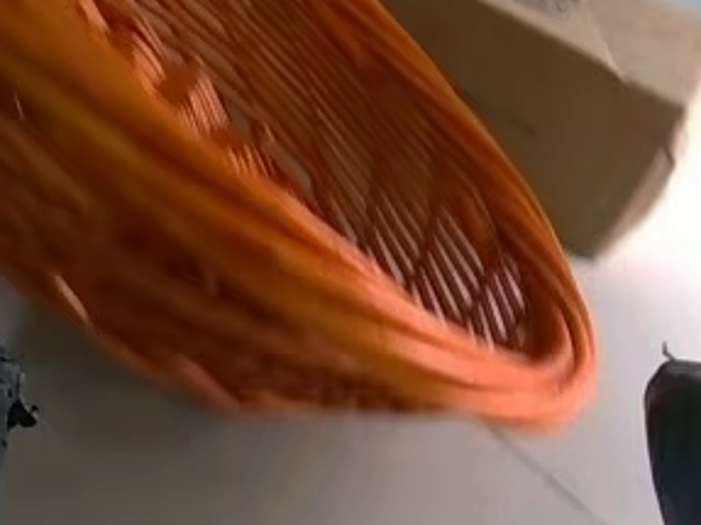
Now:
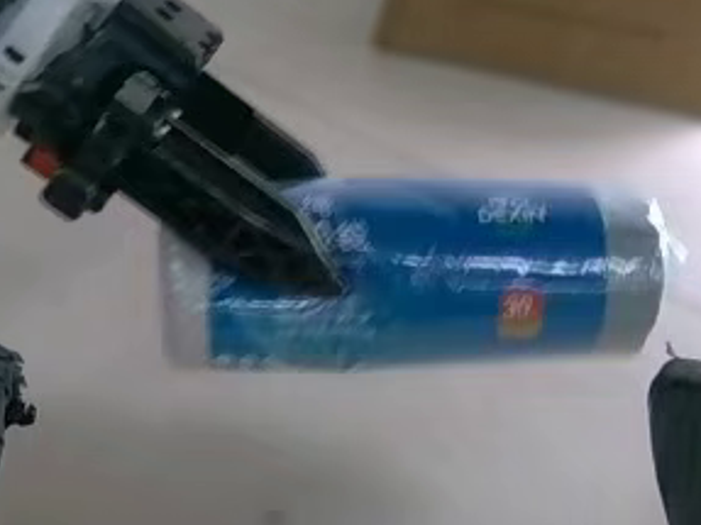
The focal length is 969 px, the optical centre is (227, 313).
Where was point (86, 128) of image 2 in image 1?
moved
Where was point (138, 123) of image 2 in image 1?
moved
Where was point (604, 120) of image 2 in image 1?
hidden
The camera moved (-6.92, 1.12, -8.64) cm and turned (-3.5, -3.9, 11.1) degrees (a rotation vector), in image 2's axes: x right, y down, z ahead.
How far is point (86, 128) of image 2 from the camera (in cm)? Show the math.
Match in image 1: it moved, so can't triangulate
Estimated depth: about 24.4 cm
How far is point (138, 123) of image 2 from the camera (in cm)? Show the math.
Match in image 1: it moved, so can't triangulate
Estimated depth: about 24.0 cm
